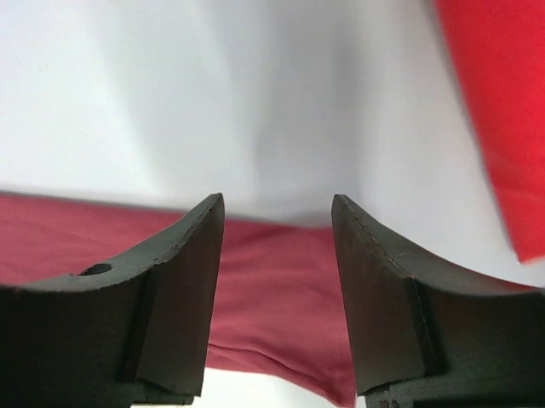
Camera-to-surface at (191, 384) range in mm? Format: JSON Answer: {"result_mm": 102}
For this image, determine the depth of the surface at (389, 77). [mm] Format: JSON Answer: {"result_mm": 160}
Which of the surface at (239, 385) and the surface at (423, 190) is the camera farther from? Format: JSON Answer: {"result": "surface at (239, 385)"}
